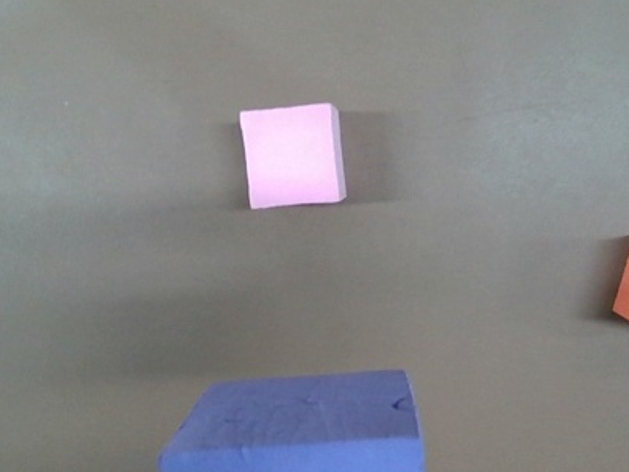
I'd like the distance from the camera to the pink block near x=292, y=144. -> approx. 385 mm
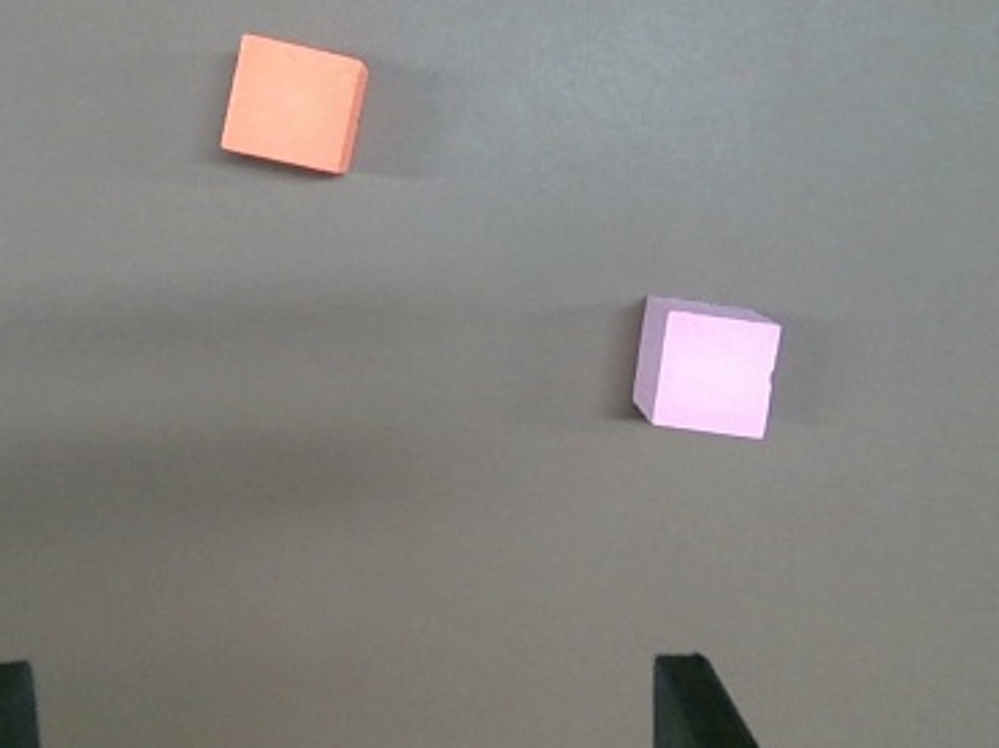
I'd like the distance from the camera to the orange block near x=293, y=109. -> approx. 534 mm
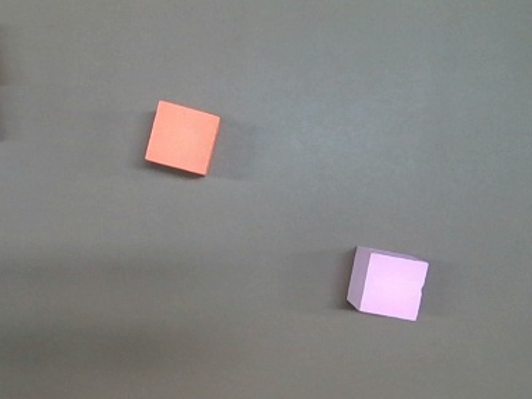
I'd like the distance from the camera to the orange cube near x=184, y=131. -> approx. 531 mm
